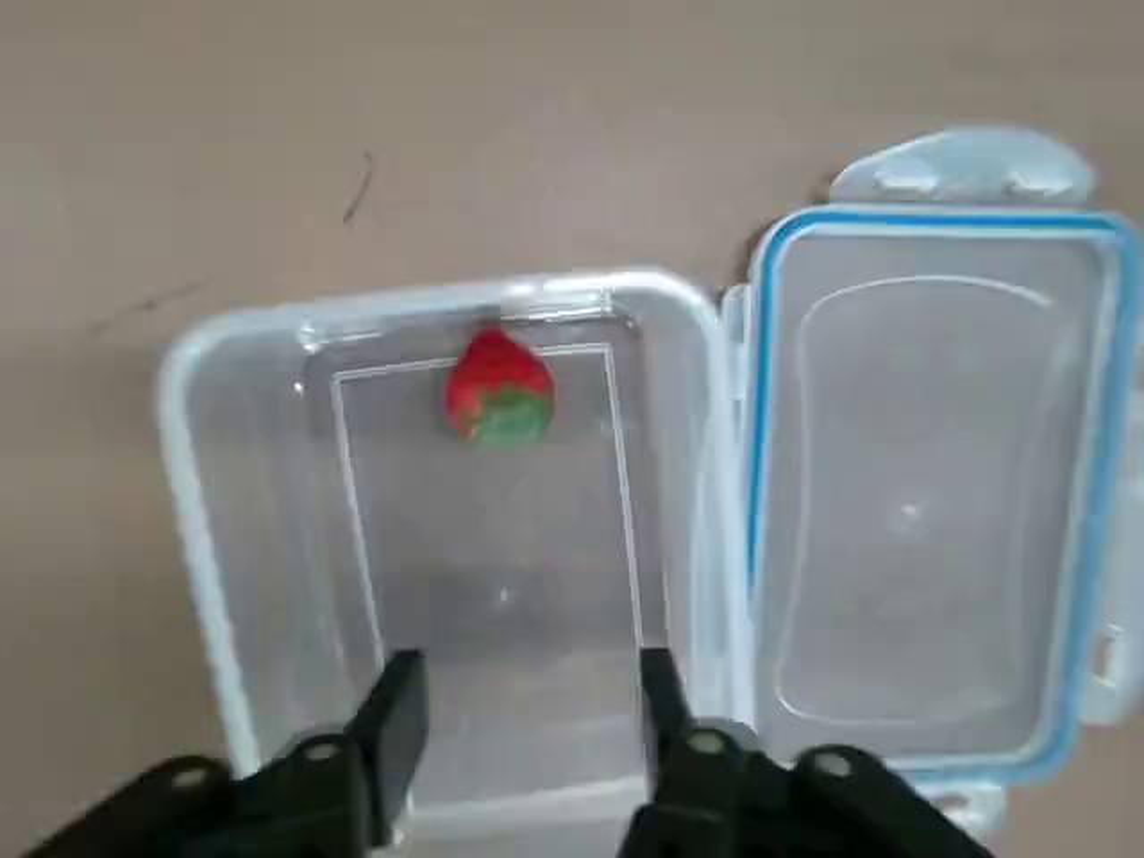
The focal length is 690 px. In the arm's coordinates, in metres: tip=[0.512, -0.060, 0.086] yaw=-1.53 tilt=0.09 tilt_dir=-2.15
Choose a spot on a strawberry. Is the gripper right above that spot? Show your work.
Strawberry: at (497, 383)
Going straight down, the gripper lands at: (532, 556)
Gap right in the picture ≈ -0.009 m
Gap up in the picture ≈ 0.061 m
Picture right, in the arm's axes = (cos(yaw), sin(yaw)) = (cos(-1.53), sin(-1.53)) = (0.041, -0.999)
Picture up, in the arm's axes = (-sin(yaw), cos(yaw)) = (0.999, 0.041)
Move = gap right × picture right + gap up × picture up = -0.009 × (0.041, -0.999) + 0.061 × (0.999, 0.041) = (0.061, 0.011) m
Goal = tip + move = (0.512, -0.060) + (0.061, 0.011) = (0.573, -0.049) m
Distance to move = √(0.061² + 0.011²) = 0.062 m
Lined up (within 0.02 m)? 0.062 ≥ 0.02, so no
